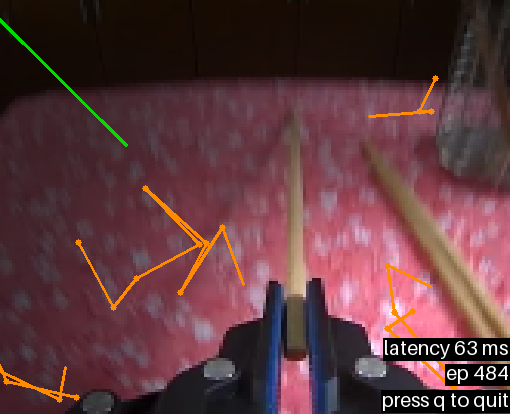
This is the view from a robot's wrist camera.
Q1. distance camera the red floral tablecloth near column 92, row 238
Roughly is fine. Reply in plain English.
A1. Somewhere near 23 centimetres.

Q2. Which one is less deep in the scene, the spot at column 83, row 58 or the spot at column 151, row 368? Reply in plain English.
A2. the spot at column 151, row 368

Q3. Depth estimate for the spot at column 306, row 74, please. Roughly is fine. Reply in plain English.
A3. Roughly 139 centimetres.

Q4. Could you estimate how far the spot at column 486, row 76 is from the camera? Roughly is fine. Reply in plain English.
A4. The camera is 22 centimetres from the spot at column 486, row 76.

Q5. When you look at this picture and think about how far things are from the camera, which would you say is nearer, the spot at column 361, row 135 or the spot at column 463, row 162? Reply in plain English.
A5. I'd say the spot at column 463, row 162.

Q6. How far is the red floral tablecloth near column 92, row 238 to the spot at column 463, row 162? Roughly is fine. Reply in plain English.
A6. 26 centimetres

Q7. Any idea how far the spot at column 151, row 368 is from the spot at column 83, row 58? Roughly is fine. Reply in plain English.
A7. approx 148 centimetres

